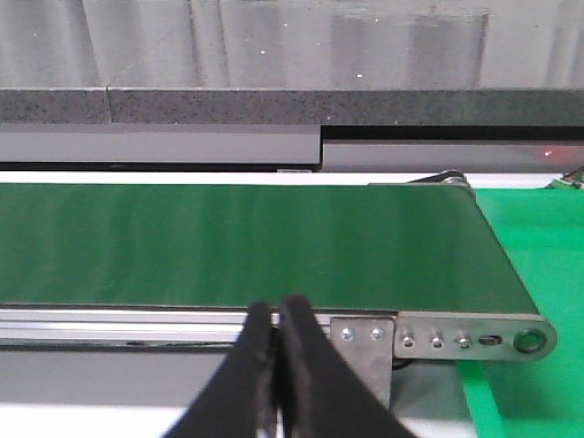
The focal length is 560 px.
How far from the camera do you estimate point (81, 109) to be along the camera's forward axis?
1.892 feet

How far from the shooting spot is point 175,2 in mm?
1053

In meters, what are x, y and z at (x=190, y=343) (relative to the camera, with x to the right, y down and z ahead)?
(-0.056, 0.068, 0.315)

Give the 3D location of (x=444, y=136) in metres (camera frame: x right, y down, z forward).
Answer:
(0.164, -0.089, 0.612)

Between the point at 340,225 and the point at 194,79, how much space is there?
0.985 ft

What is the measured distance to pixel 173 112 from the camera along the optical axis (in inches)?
22.75

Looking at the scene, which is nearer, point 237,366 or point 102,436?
point 237,366

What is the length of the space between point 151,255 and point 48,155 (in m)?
0.34

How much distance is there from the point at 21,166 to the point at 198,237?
359 mm

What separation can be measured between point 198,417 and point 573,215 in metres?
0.50

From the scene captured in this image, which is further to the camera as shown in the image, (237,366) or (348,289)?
(348,289)

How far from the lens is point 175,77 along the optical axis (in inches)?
23.73

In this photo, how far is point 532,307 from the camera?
307 mm

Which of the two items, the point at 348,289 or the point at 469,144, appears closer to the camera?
the point at 348,289

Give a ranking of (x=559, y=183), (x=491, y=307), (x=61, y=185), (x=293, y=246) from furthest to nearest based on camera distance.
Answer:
1. (x=559, y=183)
2. (x=61, y=185)
3. (x=293, y=246)
4. (x=491, y=307)

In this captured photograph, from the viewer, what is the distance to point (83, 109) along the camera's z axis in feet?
1.89

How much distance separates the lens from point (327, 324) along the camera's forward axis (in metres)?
0.31

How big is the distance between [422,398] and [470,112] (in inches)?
12.87

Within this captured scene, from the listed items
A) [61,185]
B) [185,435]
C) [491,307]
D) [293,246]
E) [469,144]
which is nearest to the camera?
[185,435]

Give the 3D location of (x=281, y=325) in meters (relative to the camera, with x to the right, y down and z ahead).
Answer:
(-0.002, 0.019, 0.101)

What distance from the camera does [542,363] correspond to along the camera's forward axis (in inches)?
14.32

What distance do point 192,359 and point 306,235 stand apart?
0.359ft

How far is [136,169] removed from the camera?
2.052ft
